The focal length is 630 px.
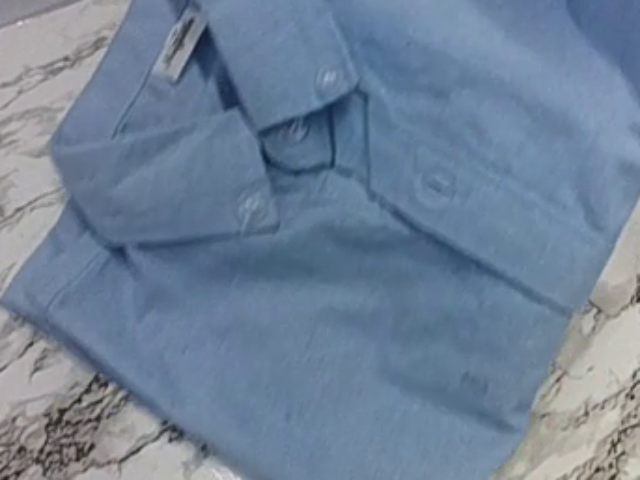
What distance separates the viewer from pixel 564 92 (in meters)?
0.193

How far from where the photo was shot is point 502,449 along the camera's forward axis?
21.9 centimetres

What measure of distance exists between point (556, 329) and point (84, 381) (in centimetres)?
18.9

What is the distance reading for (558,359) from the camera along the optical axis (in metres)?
0.262

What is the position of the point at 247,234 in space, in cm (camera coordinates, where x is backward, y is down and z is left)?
(-24.3, -0.2, 2.8)

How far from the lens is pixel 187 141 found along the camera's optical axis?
239 mm

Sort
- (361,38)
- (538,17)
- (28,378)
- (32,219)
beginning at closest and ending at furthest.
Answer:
(538,17), (361,38), (28,378), (32,219)

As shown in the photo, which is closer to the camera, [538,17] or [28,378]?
[538,17]

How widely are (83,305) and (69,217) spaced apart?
1.77 inches

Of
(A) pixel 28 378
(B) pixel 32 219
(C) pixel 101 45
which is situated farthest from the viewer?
(C) pixel 101 45

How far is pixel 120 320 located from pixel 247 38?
0.122m

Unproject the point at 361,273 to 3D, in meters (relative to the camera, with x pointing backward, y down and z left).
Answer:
(-0.237, 0.013, -0.016)

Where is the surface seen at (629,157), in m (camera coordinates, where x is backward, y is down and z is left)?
(-0.184, -0.027, -0.099)

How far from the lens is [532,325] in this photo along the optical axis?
0.685ft

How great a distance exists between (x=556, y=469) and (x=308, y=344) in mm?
112

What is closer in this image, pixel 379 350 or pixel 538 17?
pixel 538 17

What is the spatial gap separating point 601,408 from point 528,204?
0.110m

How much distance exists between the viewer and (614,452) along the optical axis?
9.22 inches

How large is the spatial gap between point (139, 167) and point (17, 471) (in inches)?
5.15

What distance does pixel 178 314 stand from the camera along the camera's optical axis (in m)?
0.249

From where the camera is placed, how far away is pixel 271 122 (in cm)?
23.1

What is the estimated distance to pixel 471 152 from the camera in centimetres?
21.1

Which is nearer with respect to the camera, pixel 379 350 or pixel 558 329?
pixel 558 329
